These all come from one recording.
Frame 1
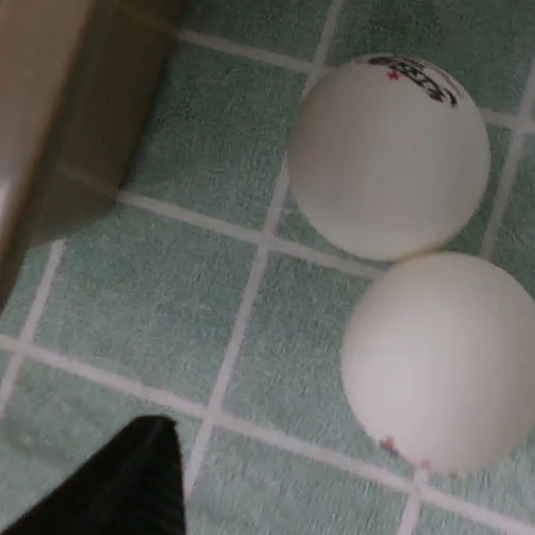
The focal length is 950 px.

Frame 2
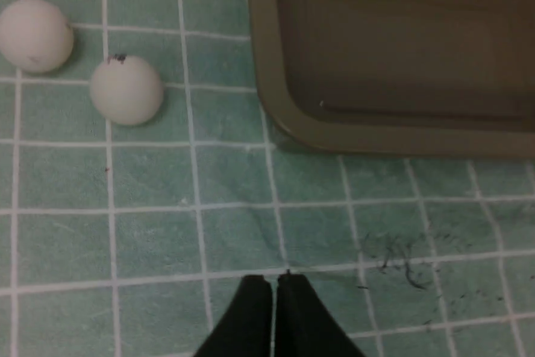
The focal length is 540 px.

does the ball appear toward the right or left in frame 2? Left.
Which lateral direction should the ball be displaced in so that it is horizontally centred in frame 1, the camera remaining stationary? Left.
